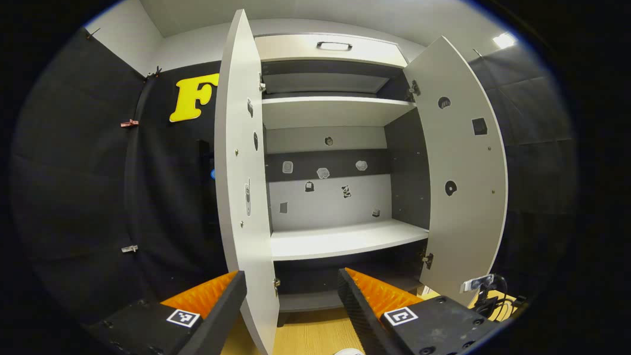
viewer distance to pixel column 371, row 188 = 774 millimetres
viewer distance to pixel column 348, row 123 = 730 millimetres
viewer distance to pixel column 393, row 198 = 752 millimetres
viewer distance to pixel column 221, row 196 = 185 millimetres
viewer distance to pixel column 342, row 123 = 732 millimetres
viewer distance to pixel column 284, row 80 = 619 millimetres
